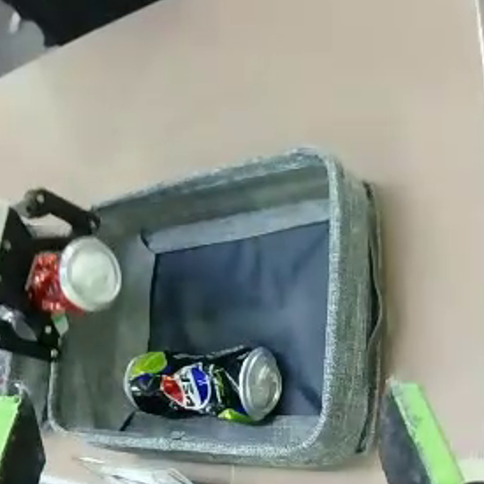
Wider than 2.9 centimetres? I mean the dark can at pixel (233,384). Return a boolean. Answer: True
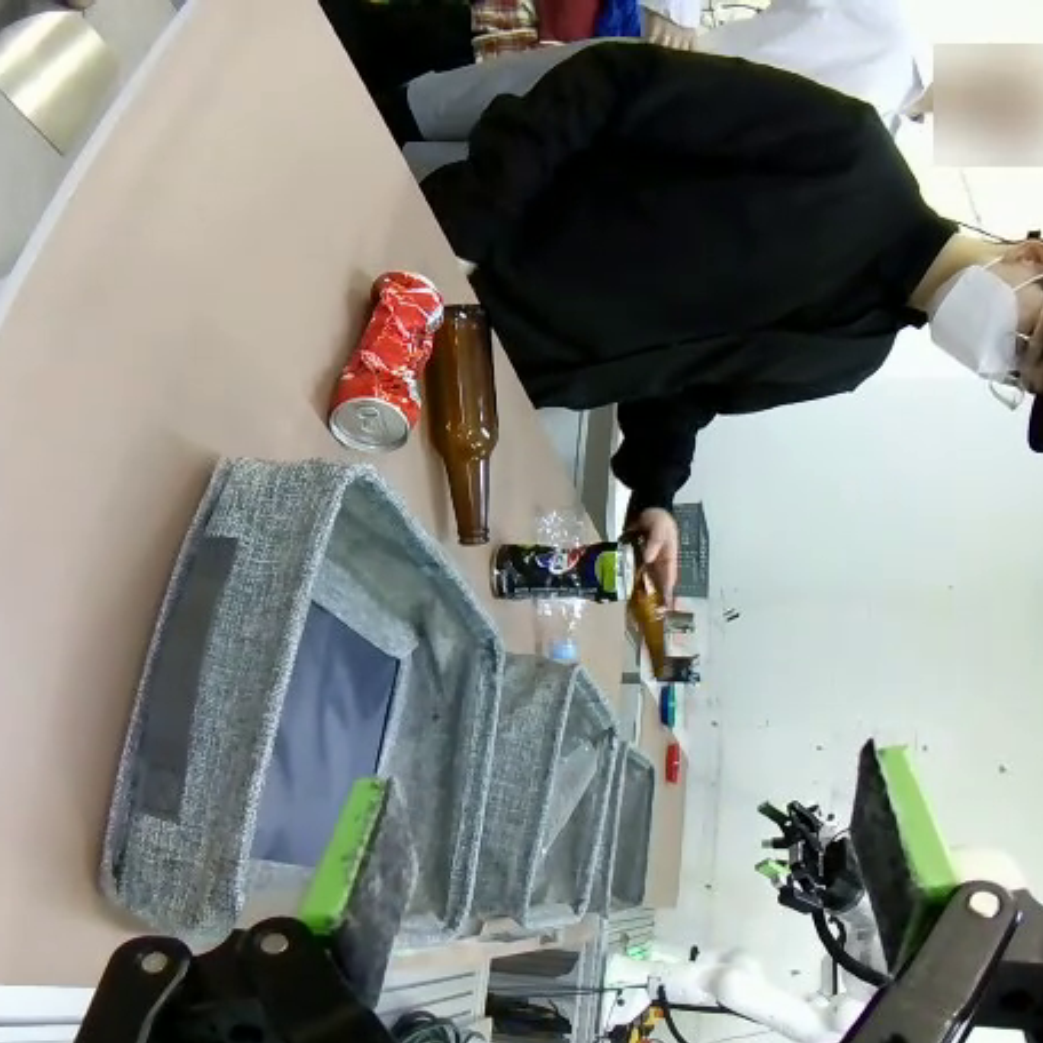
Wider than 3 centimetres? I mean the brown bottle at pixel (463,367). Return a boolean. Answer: True
